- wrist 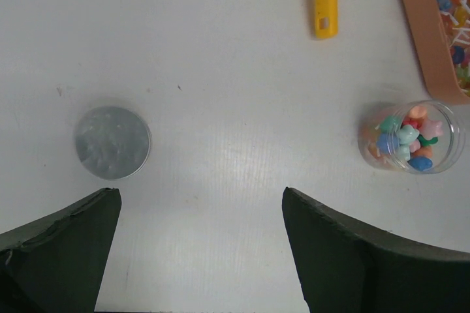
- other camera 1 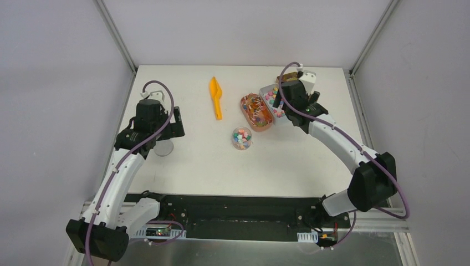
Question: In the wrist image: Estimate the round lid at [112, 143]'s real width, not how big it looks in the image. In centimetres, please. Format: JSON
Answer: {"result_cm": 8.5}

